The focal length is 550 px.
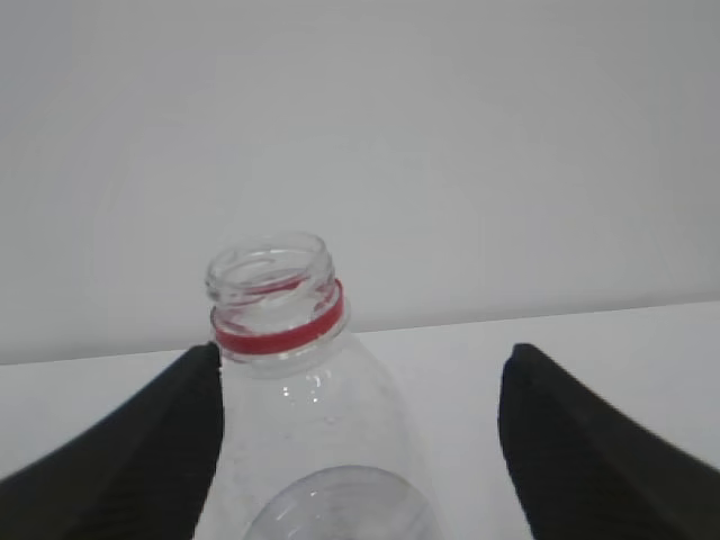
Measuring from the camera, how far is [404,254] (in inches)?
18.28

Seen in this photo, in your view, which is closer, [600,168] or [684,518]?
[684,518]

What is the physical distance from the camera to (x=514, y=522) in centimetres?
29.3

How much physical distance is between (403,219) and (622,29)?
0.669 ft

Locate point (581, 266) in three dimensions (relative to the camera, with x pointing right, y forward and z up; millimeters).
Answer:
(183, 464, -14)

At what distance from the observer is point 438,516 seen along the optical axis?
30.3cm

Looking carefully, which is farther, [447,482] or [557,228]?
[557,228]

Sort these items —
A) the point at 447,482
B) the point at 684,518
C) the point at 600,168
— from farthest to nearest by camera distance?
the point at 600,168, the point at 447,482, the point at 684,518

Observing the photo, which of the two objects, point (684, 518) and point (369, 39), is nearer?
point (684, 518)

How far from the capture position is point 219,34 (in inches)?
15.42

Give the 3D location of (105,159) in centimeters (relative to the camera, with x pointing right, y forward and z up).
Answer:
(-20.2, 43.6, 7.1)

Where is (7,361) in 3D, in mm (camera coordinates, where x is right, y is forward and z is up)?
(-339, 531, -107)

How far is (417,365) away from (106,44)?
0.33 metres

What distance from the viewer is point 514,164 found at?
0.43 m

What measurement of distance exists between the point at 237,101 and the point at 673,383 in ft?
1.18

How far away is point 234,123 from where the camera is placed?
41.9cm

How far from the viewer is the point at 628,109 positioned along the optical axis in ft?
1.33

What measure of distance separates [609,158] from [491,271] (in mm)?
127

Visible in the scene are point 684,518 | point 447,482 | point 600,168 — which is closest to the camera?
point 684,518

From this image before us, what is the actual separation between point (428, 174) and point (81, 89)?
0.875 feet

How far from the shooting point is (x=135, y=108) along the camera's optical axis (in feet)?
1.37

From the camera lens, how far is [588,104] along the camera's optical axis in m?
0.40

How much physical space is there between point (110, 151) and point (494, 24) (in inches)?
11.86
